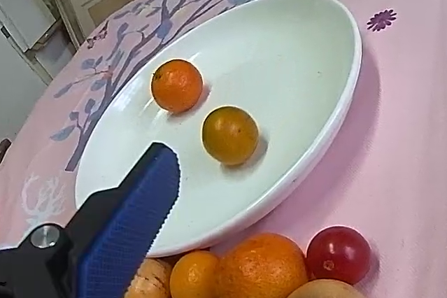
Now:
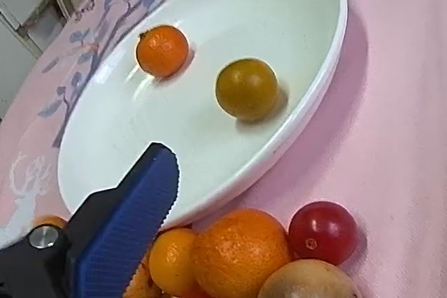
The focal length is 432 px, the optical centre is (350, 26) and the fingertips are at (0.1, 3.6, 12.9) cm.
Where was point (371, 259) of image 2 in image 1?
[383, 280]
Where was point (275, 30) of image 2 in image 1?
[289, 66]
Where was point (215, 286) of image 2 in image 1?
out of view
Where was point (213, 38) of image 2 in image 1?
[228, 73]
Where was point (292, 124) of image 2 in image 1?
[309, 155]
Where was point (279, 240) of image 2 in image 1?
[298, 262]
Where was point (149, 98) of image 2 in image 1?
[163, 131]
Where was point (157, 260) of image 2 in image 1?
[177, 280]
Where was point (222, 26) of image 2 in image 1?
[237, 62]
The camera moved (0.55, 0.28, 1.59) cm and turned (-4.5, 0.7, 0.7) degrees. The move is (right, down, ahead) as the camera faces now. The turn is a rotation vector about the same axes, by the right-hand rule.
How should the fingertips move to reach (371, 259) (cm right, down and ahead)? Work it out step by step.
Match in image 1: (383, 280)
Lens distortion: too large to triangulate
Estimated depth ≈ 16.6 cm
Right of the camera ≈ 0.9 cm
Down from the camera ≈ 10.0 cm
Offset = (right, down, depth) - fingertips = (0.9, 10.0, 16.6) - (0.1, 3.6, 12.9) = (0.8, 6.4, 3.7) cm
Would closing now pinch that exact spot? no
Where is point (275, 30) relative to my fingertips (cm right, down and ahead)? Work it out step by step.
Match in image 1: (289, 66)
Lens distortion: small
Without the rotation = (289, 66) rotated by (4.5, -0.7, -0.7) degrees = (284, 33)
Shift in x = 284 - 275 = 9 px, too small to triangulate
Estimated depth ≈ 32.2 cm
Right of the camera = (x - centre x) * depth / focal length = (275 - 350) * 32.2 / 432 = -5.6 cm
Down from the camera = (y - centre y) * depth / focal length = (30 - 26) * 32.2 / 432 = 0.3 cm
Offset = (right, down, depth) - fingertips = (-5.6, 0.3, 32.2) - (0.1, 3.6, 12.9) = (-5.7, -3.3, 19.3) cm
Would closing now pinch that exact spot? no
